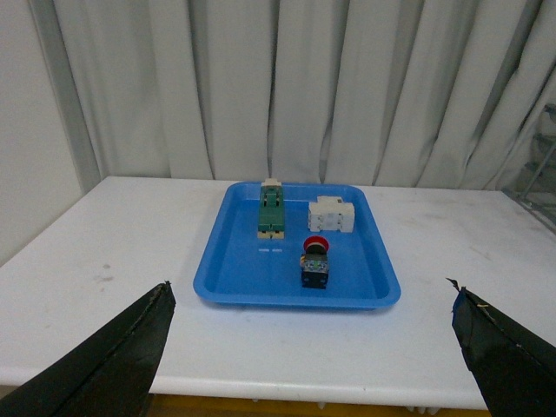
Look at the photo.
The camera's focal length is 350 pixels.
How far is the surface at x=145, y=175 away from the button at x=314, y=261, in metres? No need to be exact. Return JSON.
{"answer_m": 0.47}
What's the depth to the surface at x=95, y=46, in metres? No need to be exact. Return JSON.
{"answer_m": 0.60}
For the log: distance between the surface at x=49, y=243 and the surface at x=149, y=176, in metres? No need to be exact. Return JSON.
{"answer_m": 0.26}
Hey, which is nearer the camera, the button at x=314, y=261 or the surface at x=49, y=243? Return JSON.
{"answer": "button at x=314, y=261"}
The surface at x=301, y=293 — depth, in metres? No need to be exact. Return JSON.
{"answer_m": 0.46}
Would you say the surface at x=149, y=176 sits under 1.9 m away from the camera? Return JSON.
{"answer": true}
